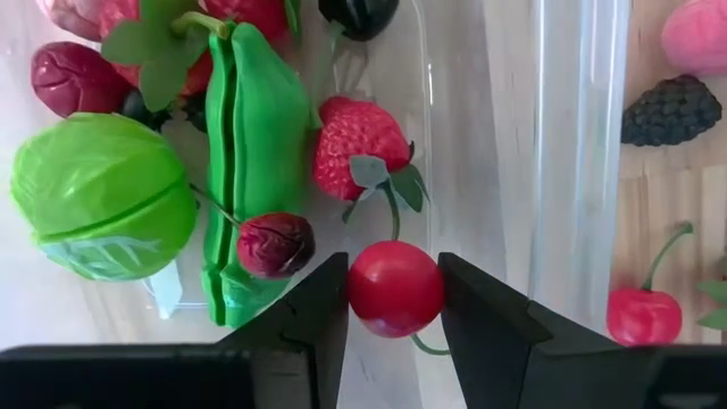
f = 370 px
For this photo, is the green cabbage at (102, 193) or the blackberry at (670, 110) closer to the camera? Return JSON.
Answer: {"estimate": "green cabbage"}
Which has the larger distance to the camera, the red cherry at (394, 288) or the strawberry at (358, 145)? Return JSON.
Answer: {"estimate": "strawberry"}
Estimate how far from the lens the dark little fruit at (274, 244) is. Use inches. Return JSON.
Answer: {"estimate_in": 4.2}
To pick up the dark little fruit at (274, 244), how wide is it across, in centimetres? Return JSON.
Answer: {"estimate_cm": 2.3}
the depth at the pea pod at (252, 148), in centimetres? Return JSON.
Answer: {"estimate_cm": 10.4}
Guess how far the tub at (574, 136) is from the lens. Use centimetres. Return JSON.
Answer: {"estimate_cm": 13.5}
